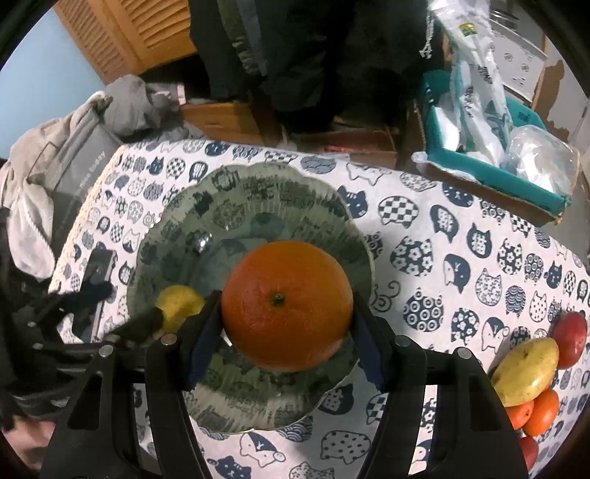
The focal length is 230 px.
Which one is deeper in the image, point <193, 259> or point <409, 235>?
A: point <193, 259>
B: point <409, 235>
-> A: point <193, 259>
For this image, is the camera closer to point <339, 160> or not, when compared with point <235, 339>?
A: No
B: Yes
-> A: No
Which lies at a shorter distance from the camera: point <176, 95> or point <315, 313>?
A: point <315, 313>
B: point <176, 95>
-> A: point <315, 313>
I'd like the distance from the camera to point <288, 268>.
A: 9.7 centimetres
B: 15.4 centimetres
-> A: 9.7 centimetres
I'm wondering how far point <339, 160> is from point <409, 235>.
A: 11.3 centimetres
B: 19.5 centimetres
C: 6.6 centimetres
-> A: 11.3 centimetres
